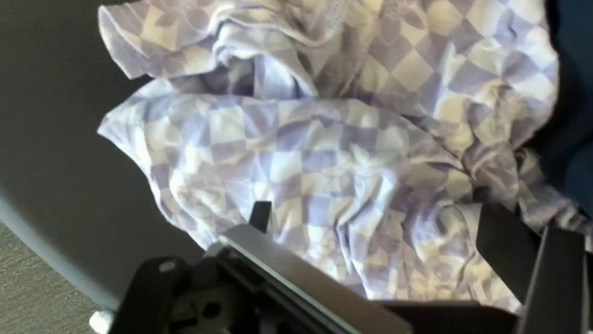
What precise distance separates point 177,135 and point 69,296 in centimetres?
130.6

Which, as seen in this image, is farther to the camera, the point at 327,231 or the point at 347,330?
the point at 327,231

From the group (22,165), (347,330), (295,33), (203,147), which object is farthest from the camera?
(22,165)

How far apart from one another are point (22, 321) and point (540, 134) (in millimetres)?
1540

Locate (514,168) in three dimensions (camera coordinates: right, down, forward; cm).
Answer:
(11.2, 0.1, 19.5)

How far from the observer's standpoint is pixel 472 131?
0.183m

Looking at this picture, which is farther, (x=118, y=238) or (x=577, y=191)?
(x=118, y=238)

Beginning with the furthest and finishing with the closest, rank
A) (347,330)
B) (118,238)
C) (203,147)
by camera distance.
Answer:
(118,238) → (203,147) → (347,330)

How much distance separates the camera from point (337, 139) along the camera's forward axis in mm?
165

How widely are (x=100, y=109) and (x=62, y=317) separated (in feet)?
4.456

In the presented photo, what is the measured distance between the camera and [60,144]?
191 mm

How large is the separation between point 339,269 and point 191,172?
0.088m

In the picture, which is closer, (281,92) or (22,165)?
(281,92)

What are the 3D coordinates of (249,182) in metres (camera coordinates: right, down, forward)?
(-0.022, 0.007, 0.181)

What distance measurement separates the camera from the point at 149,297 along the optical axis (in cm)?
9.3

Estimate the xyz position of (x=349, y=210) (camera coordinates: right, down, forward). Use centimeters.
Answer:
(2.5, 2.0, 17.9)

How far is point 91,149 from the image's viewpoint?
19.4cm

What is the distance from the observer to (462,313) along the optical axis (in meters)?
0.091

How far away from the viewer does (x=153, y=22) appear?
0.513 feet

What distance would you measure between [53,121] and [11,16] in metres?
0.047

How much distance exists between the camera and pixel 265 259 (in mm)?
101

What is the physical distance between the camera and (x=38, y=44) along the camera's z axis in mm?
168

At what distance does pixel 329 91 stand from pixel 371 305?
107 millimetres
